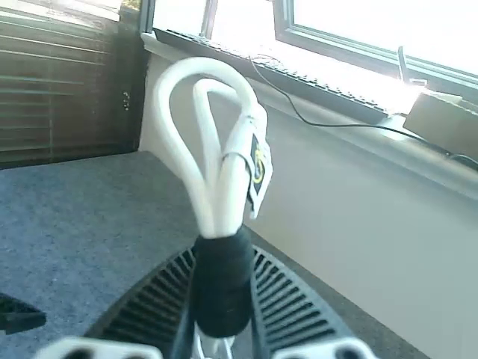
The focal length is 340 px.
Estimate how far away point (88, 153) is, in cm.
77.6
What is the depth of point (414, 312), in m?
0.47
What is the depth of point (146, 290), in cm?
9.4
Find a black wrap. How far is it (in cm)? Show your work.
Pixel: (222, 271)
Edge pixels: (220, 337), (224, 237)
Size in the image = sqrt((224 - 220)^2 + (337 - 237)^2) = 100 px
True size ≈ 3.1 cm
Depth = focal length * true size / size in the image = 340 * 3.1 / 100 = 10.5 cm
